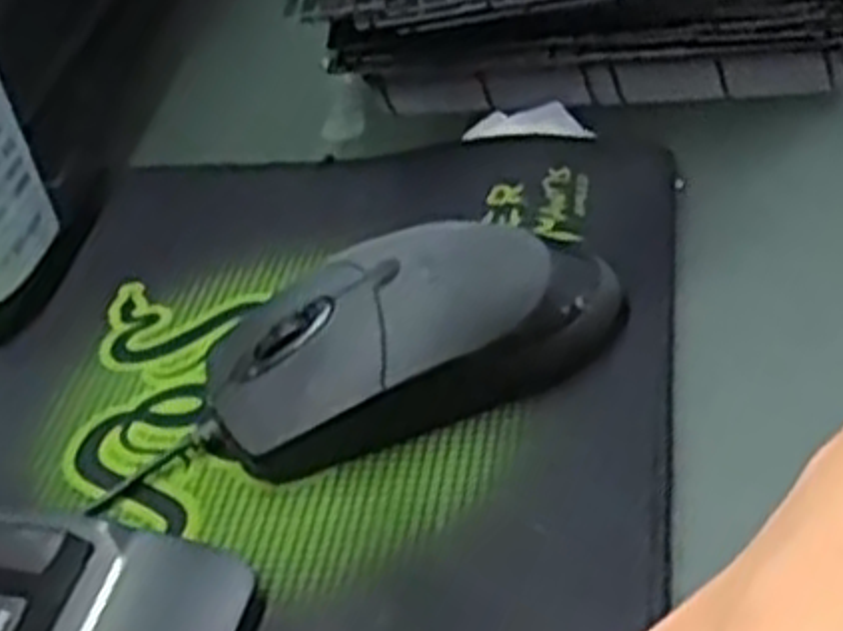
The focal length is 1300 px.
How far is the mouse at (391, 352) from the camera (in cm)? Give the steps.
Opposite edges: (205, 412), (609, 264)
Actual size ≈ 11.5 cm
Apparent size = √((609 − 205)² + (412 − 264)²) = 430 px
Distance = focal length × actual size ÷ apparent size = 1300 × 11.5 ÷ 430 = 34.8 cm
